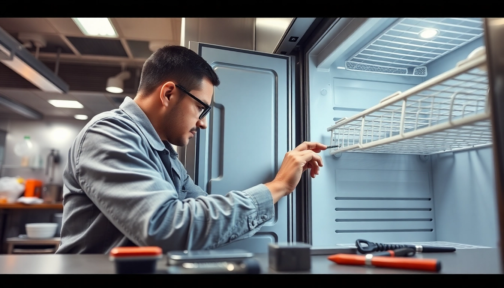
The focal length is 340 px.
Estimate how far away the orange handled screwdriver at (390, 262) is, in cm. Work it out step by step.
Opposite edges: (327, 258), (440, 266)
True span across the line of sight ≈ 19.0 cm
Span in pixels = √((440 - 327)² + (266 - 258)²) = 113 px
Depth = focal length · true span / span in pixels = 340 · 19.0 / 113 = 57.2 cm
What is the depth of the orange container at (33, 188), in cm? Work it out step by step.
Opposite edges: (24, 188), (42, 188)
True span across the line of sight ≈ 23.6 cm
Span in pixels = 42 - 24 = 18 px
Depth = focal length · true span / span in pixels = 340 · 23.6 / 18 = 445.8 cm
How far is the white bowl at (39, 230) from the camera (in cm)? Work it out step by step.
Opposite edges: (25, 230), (56, 230)
True span across the line of sight ≈ 33.3 cm
Span in pixels = 56 - 25 = 31 px
Depth = focal length · true span / span in pixels = 340 · 33.3 / 31 = 365.2 cm
